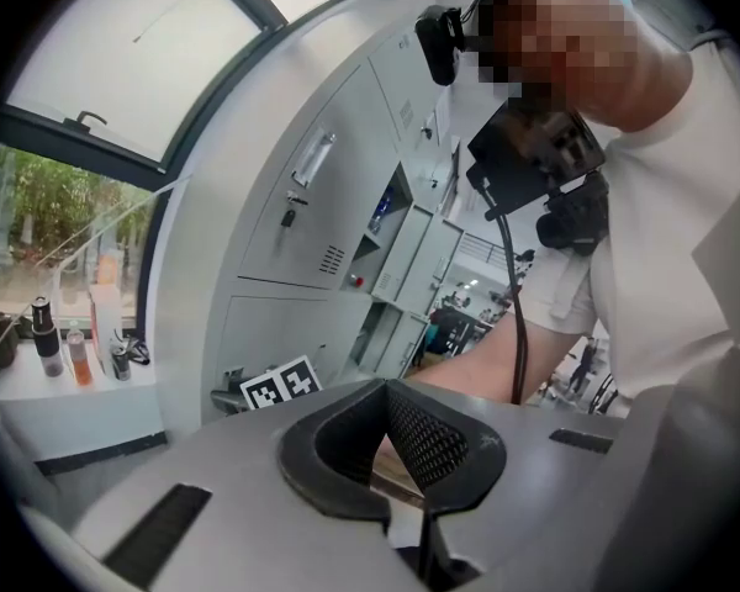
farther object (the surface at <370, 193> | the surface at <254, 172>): The surface at <370, 193>.
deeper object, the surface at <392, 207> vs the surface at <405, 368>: The surface at <405, 368>.
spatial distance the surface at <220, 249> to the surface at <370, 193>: 35 cm.
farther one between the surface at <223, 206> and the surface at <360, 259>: The surface at <360, 259>.
